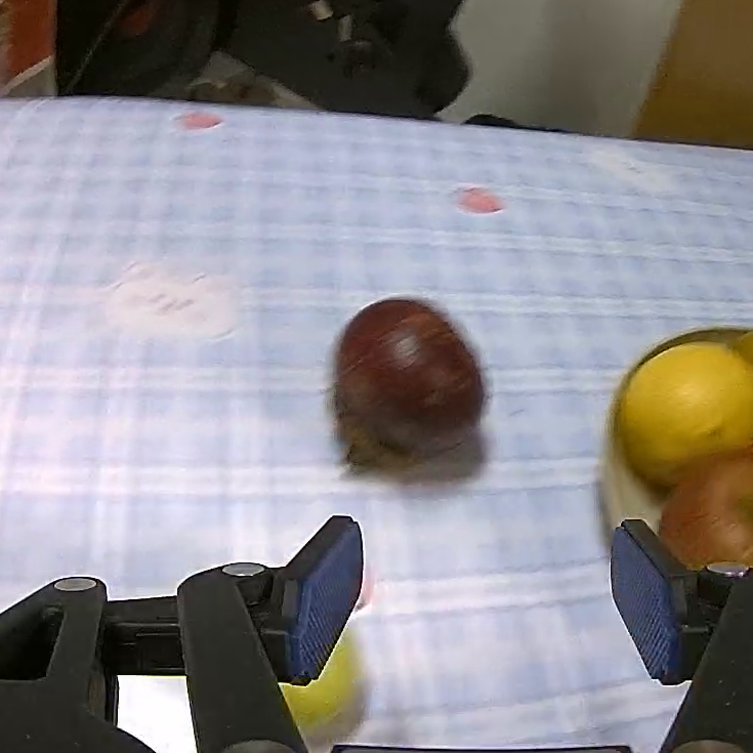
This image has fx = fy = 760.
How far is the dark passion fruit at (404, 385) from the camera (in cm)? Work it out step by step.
Actual size ≈ 5.5 cm
Opposite edges: (330, 384), (485, 388)
Apparent size = √((485 − 330)² + (388 − 384)²) = 155 px
Depth = focal length × actual size ÷ apparent size = 760 × 5.5 ÷ 155 = 27.0 cm
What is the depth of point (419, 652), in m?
0.235
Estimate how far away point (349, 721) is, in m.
0.211
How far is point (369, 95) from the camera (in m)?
1.057
